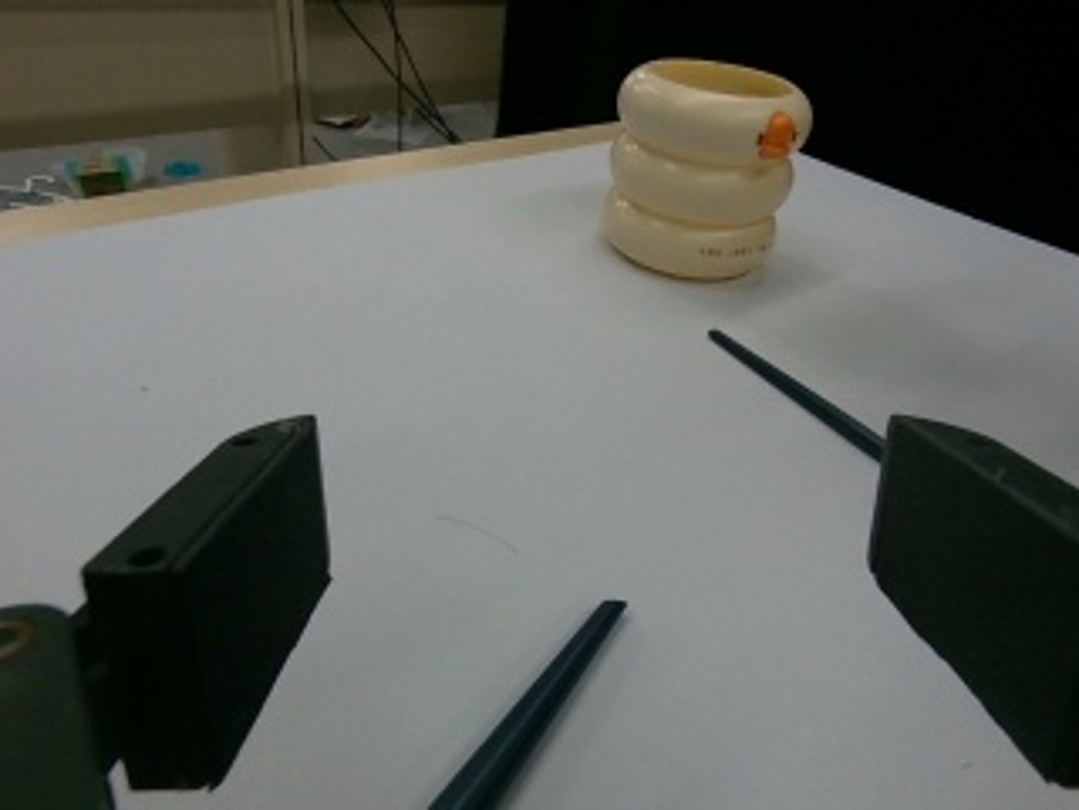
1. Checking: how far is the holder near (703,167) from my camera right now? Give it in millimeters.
Depth: 366 mm.
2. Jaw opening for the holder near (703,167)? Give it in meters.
Around 0.093 m, I'd say.
